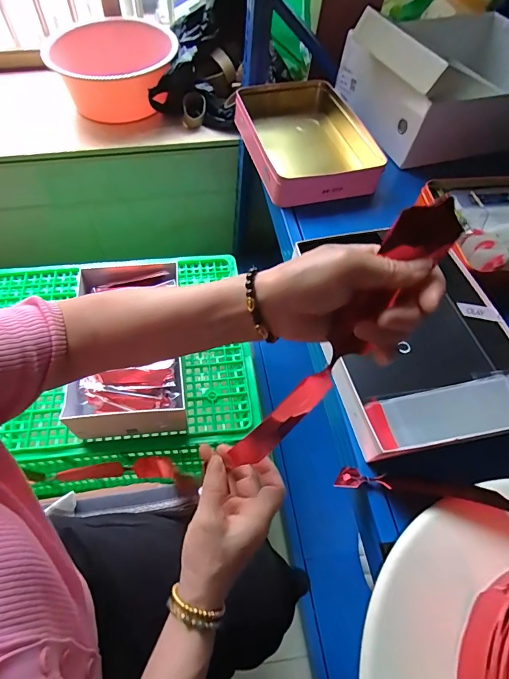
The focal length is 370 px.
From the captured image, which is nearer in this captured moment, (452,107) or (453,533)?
(453,533)

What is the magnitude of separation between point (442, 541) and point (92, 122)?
1280 millimetres

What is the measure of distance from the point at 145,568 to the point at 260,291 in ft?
1.29

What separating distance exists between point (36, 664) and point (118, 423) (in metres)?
0.40

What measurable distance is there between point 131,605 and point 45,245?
4.140 feet

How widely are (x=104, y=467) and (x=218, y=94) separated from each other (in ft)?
3.33

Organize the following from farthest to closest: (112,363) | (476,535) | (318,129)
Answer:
(318,129) > (476,535) > (112,363)

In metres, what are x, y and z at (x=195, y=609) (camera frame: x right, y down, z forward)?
(-0.048, 0.207, 0.284)

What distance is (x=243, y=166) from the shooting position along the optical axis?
1046mm

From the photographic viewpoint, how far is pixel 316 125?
2.620 ft

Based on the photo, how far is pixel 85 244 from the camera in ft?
4.36

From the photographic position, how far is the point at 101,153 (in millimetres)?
960

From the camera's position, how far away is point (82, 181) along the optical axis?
3.459ft

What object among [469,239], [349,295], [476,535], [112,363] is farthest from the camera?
[469,239]

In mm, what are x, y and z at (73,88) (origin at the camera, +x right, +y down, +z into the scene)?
(-511, -700, 966)

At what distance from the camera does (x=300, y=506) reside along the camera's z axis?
88.4cm

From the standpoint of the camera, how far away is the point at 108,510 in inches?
20.57

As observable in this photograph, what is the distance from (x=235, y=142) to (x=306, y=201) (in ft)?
1.58

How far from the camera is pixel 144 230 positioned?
131.3 centimetres

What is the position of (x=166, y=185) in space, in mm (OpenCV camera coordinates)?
(-286, -490, 1139)

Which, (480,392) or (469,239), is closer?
(480,392)

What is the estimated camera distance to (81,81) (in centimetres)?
92.1

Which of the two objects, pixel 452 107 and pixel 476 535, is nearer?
pixel 476 535
